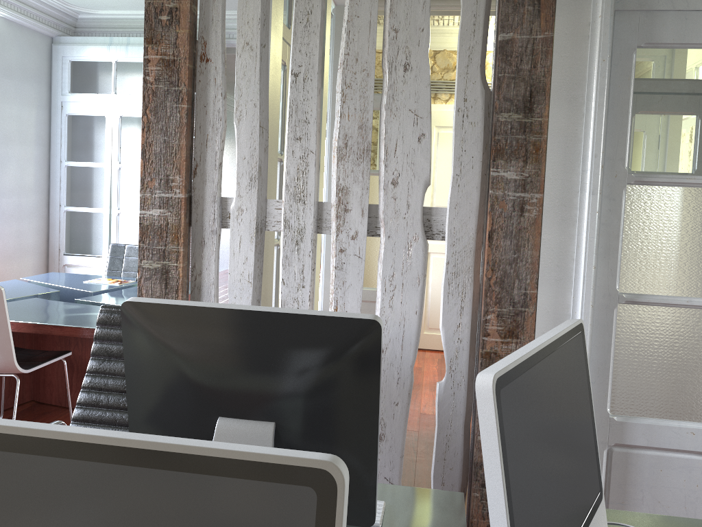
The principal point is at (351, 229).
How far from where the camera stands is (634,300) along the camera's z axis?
2083 mm

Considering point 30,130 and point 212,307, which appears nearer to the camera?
point 212,307

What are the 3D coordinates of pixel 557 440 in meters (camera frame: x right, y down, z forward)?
(0.31, 0.32, 0.92)

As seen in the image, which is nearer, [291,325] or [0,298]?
[291,325]

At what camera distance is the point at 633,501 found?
213cm

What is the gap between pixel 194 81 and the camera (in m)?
2.28

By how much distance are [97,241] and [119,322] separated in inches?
180

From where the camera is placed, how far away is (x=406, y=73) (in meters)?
2.15

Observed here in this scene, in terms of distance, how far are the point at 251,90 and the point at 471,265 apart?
1.02m

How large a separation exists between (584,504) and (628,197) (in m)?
1.35

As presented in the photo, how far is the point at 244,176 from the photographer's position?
7.41 ft

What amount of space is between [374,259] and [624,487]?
8.69 feet

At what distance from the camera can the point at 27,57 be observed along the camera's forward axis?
5.44 metres

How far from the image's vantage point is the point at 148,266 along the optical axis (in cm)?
228

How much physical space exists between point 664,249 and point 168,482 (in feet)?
6.58

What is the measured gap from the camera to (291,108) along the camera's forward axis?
2.22m

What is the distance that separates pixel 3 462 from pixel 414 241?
175 centimetres

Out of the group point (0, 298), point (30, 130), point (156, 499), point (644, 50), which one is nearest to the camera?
point (156, 499)

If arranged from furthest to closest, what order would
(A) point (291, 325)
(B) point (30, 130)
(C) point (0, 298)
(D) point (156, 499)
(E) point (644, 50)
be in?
(B) point (30, 130) → (C) point (0, 298) → (E) point (644, 50) → (A) point (291, 325) → (D) point (156, 499)

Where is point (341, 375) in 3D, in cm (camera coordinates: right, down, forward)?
(-2, 26, 107)

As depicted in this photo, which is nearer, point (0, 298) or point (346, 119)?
point (346, 119)

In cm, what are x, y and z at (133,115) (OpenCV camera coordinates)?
(-204, -106, 568)

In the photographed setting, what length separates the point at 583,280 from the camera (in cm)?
204
